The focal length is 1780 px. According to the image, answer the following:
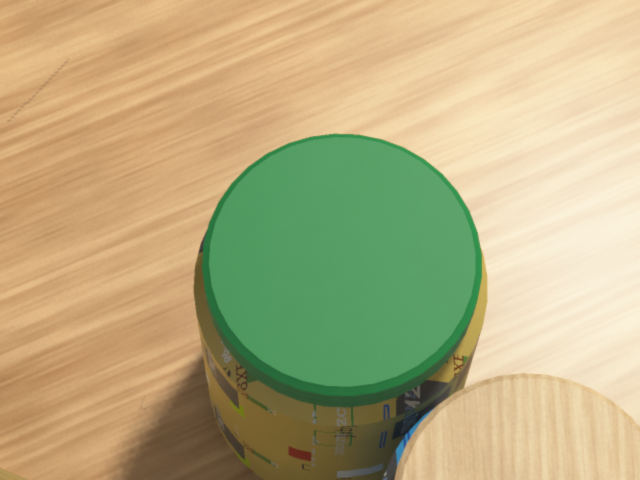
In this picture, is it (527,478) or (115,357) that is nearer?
(527,478)

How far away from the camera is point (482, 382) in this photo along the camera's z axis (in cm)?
48.1

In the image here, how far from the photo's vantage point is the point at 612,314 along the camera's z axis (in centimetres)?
60.4

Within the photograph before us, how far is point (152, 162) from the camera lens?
0.62 meters

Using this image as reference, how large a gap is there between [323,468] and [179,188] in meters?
0.13

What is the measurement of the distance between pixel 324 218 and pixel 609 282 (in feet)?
0.51

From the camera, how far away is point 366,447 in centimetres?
51.4

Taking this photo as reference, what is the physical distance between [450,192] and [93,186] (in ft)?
0.56

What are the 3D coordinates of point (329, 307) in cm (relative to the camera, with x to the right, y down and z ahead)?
(0.3, 1.8, 48.1)

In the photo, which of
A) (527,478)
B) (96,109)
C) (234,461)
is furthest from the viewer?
(96,109)

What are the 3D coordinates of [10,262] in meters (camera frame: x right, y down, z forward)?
(-0.106, 0.008, 0.609)

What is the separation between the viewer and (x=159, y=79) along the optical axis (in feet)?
2.08

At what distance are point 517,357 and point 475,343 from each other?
10.3cm

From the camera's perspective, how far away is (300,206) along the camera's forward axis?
49.1cm

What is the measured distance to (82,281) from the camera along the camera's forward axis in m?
0.61

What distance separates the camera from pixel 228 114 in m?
0.63

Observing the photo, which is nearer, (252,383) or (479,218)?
(252,383)
